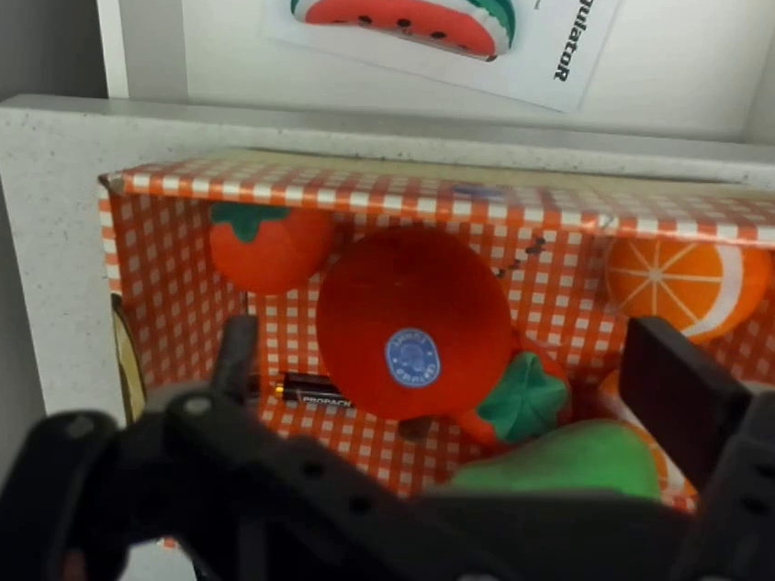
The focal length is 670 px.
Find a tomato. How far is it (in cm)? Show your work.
Location: (269, 251)
Edge pixels: (208, 245), (331, 254)
Size in pixels = √((331 - 208)² + (254 - 245)²) = 123 px
Physical size ≈ 5.3 cm
Distance = focal length · physical size / size in pixels = 670 · 5.3 / 123 = 28.9 cm
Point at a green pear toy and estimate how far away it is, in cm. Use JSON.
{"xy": [572, 463], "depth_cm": 25.2}
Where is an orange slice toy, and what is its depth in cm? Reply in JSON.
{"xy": [685, 287], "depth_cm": 25.4}
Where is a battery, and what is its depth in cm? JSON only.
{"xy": [314, 391], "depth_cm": 35.6}
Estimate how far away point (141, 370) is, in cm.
26.7
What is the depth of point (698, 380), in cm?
12.8
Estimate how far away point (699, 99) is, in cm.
42.2
